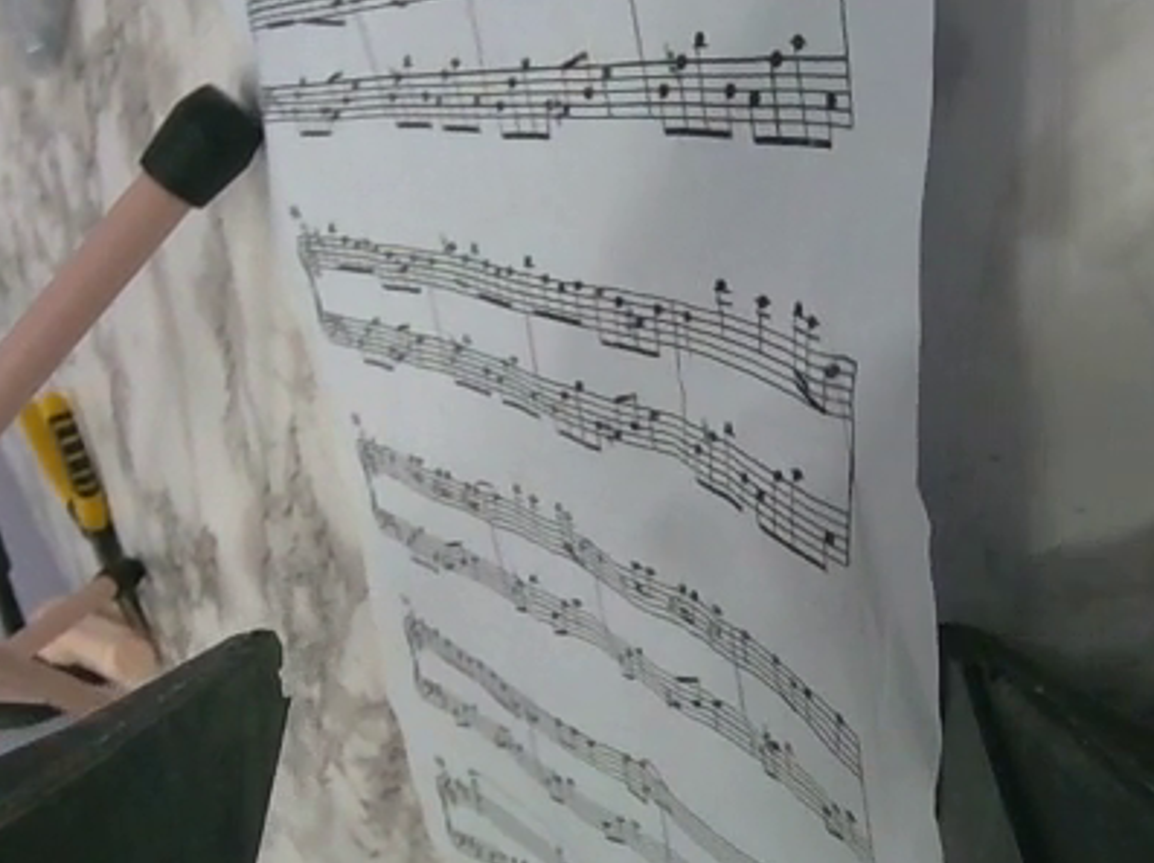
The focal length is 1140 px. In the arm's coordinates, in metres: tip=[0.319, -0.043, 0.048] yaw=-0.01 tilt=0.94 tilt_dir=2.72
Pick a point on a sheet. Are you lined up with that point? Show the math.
Sheet: at (594, 59)
Going straight down, the gripper lands at: (784, 564)
Offset right in the picture ≈ -0.040 m
Offset up in the picture ≈ 0.065 m
Picture right, in the arm's axes = (cos(yaw), sin(yaw)) = (cos(-0.01), sin(-0.01)) = (1.000, -0.010)
Picture up, in the arm's axes = (-sin(yaw), cos(yaw)) = (0.010, 1.000)
Move = offset right × picture right + offset up × picture up = -0.040 × (1.000, -0.010) + 0.065 × (0.010, 1.000) = (-0.039, 0.065) m
Target = tip + move = (0.319, -0.043) + (-0.039, 0.065) = (0.280, 0.022) m
Distance to move = √((-0.039)² + 0.065²) = 0.076 m
Lined up (within 0.02 m)? 0.076 ≥ 0.02, so no
